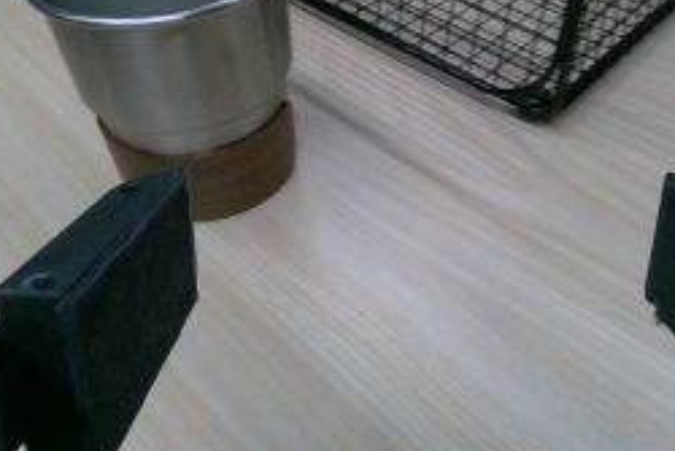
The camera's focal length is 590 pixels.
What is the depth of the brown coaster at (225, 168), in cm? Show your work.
Real span ≈ 5.9 cm
Opposite edges: (122, 173), (291, 158)
Span in pixels = √((291 - 122)² + (173 - 158)²) = 170 px
Distance from the camera = focal length × real span / span in pixels = 590 × 5.9 / 170 = 20.5 cm
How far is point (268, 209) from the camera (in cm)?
21.6
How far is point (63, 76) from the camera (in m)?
0.27
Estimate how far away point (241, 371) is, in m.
0.17
